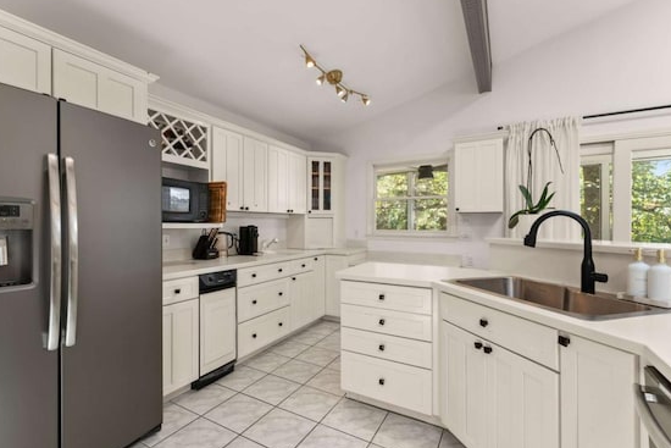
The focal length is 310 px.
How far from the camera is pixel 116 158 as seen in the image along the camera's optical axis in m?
1.52

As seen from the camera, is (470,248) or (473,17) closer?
(473,17)

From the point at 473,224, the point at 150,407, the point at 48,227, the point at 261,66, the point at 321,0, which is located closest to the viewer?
the point at 48,227

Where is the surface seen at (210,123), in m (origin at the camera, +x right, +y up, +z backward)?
(-1.19, 0.94, -2.82)

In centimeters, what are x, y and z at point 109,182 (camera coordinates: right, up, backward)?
(-115, 21, -148)

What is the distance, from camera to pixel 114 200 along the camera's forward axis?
1.50 m

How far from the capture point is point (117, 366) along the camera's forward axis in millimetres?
1515

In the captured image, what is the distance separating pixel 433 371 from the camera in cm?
190

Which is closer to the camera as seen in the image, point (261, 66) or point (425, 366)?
point (425, 366)

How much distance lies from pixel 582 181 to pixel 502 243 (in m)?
2.02

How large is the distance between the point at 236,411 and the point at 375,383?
965 mm

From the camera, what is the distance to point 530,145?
3.50m

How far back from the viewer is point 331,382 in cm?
248

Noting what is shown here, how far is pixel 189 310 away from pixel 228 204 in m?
1.18

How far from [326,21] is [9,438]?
9.93 feet

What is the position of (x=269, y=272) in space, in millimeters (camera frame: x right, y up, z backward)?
(-674, -487, -3026)

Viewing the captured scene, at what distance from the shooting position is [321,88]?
11.3ft

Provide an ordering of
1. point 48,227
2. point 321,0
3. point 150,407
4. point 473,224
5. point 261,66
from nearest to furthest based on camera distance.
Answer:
1. point 48,227
2. point 150,407
3. point 321,0
4. point 261,66
5. point 473,224

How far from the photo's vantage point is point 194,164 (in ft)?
8.65

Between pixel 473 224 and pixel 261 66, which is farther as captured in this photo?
pixel 473 224

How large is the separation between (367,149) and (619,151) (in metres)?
2.70

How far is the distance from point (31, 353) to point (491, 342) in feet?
6.64

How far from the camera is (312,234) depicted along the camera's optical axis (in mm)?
4291
